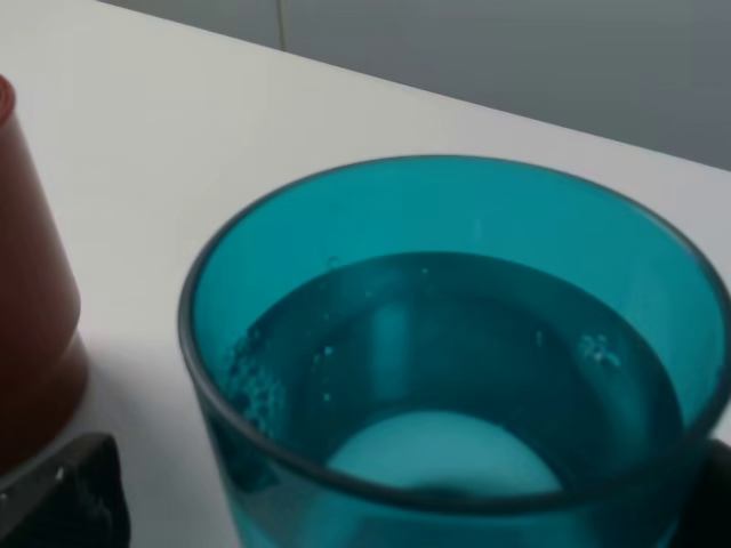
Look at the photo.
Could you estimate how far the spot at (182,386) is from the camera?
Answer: 20.8 cm.
